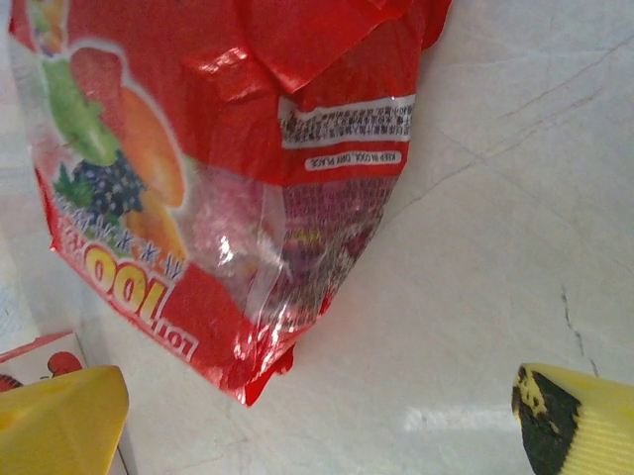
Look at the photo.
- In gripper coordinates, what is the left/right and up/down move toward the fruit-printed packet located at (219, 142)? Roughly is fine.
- left: 1 in, then up: 2 in
